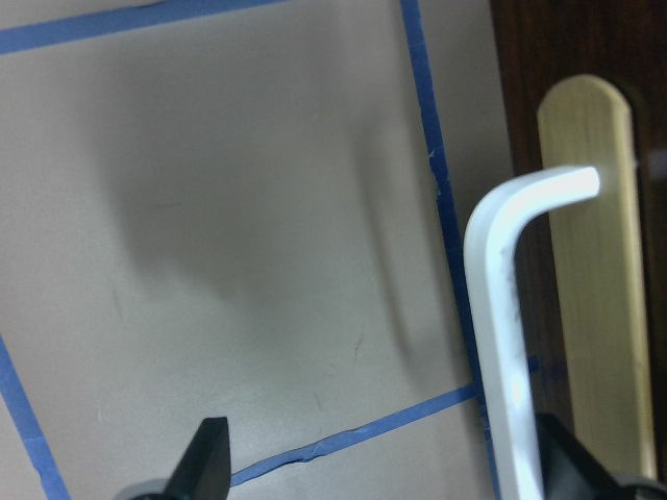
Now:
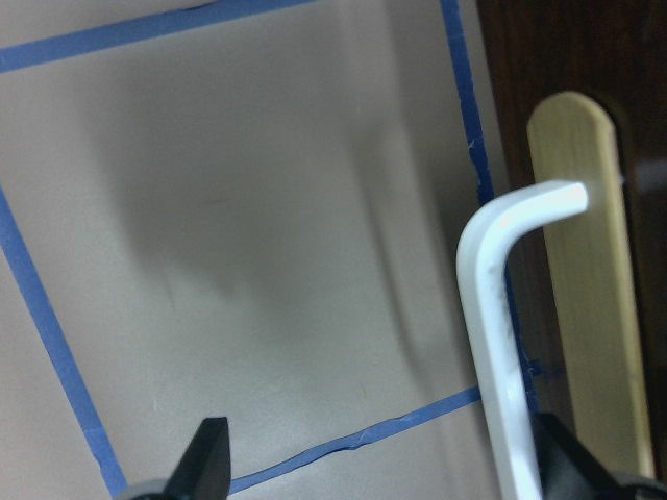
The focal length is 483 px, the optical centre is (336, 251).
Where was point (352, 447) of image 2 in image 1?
[306, 459]
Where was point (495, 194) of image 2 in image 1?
[455, 204]
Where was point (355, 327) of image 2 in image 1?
[311, 337]
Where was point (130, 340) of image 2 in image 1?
[74, 346]
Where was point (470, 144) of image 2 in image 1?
[430, 153]
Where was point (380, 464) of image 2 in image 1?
[335, 476]
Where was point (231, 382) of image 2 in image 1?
[180, 392]
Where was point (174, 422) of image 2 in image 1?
[119, 432]
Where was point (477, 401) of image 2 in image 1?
[435, 413]
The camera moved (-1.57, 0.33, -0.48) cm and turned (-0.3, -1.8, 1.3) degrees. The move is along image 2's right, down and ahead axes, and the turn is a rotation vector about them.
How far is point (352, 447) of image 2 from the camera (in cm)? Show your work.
Same point in image 1: (306, 459)
Lens distortion: small
Without the rotation = (306, 459) rotated by (0.3, 1.8, -1.3) degrees = (326, 456)
Disparity in x = 326 - 352 = -26 px
Pixels from centre = 326 - 336 = -10 px
Depth = (focal length · move right - pixels from centre · move ahead) / disparity = (483 · (-1.57) - (-10) · (-0.48)) / (-26) = (-758.31 - 4.8) / (-26) = -763.11 / (-26) = 29.4 cm
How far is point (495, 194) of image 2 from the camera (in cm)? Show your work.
Same point in image 1: (455, 204)
Lens distortion: small
Without the rotation = (455, 204) rotated by (0.3, 1.8, -1.3) degrees = (470, 198)
Disparity in x = 470 - 495 = -25 px
Pixels from centre = 470 - 336 = 134 px
Depth = (focal length · move right - pixels from centre · move ahead) / disparity = (483 · (-1.57) - 134 · (-0.48)) / (-25) = (-758.31 - (-64.32)) / (-25) = -693.99 / (-25) = 27.8 cm
